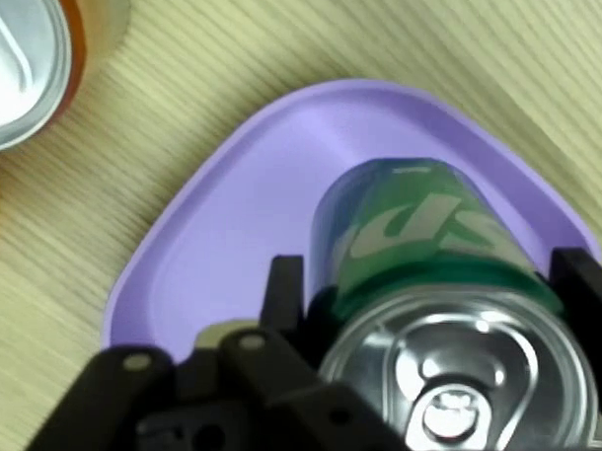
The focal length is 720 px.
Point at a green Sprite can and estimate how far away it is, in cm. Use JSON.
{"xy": [458, 353], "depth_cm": 13.6}
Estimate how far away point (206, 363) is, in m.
0.12
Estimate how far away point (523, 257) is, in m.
0.15
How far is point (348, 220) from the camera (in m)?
0.18
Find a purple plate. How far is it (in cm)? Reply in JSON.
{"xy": [234, 220], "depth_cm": 29.9}
